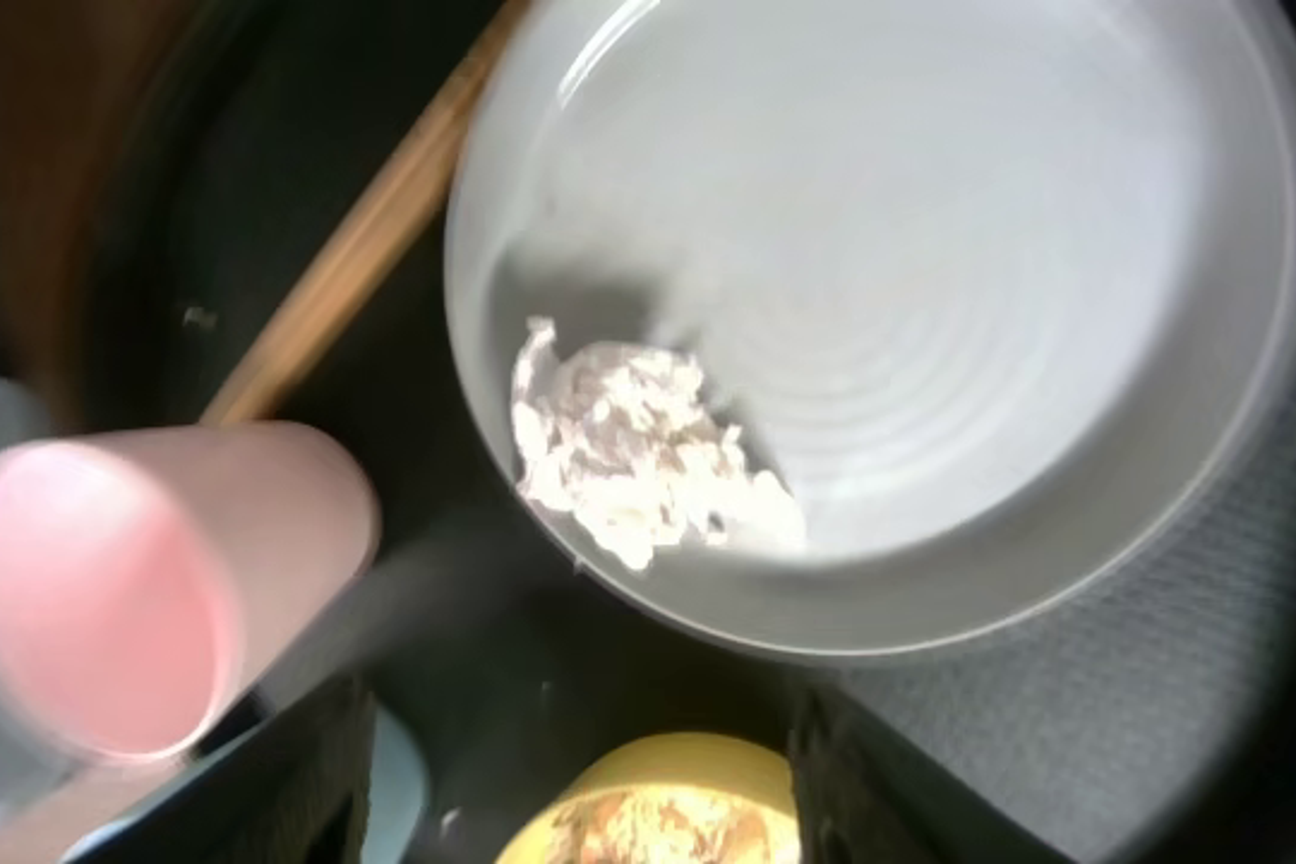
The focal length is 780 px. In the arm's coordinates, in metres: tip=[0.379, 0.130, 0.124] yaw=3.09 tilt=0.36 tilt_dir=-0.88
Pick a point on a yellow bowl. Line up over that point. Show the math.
Yellow bowl: at (714, 764)
Spot straight below the gripper: (691, 483)
Offset right in the picture ≈ 0.010 m
Offset up in the picture ≈ -0.076 m
Picture right, in the arm's axes = (cos(yaw), sin(yaw)) = (cos(3.09), sin(3.09)) = (-0.999, 0.052)
Picture up, in the arm's axes = (-sin(yaw), cos(yaw)) = (-0.052, -0.999)
Move = offset right · picture right + offset up · picture up = 0.010 · (-0.999, 0.052) + (-0.076) · (-0.052, -0.999) = (-0.006, 0.076) m
New position = tip + move = (0.379, 0.130) + (-0.006, 0.076) = (0.373, 0.206) m
Length of the move = √((-0.006)² + 0.076²) = 0.076 m
Lined up already (within 0.02 m)? 0.076 ≥ 0.02, so no
